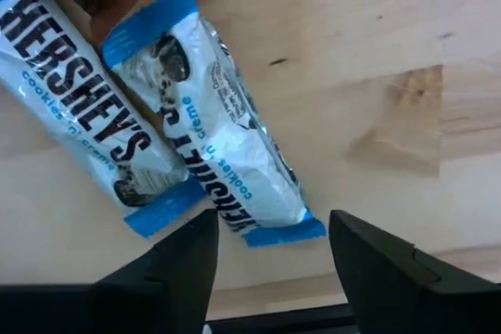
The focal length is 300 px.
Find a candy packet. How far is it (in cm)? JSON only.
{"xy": [165, 51], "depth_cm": 7.4}
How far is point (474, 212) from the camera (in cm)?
11.4
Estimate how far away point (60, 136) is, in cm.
9.4
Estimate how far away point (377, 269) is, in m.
0.07
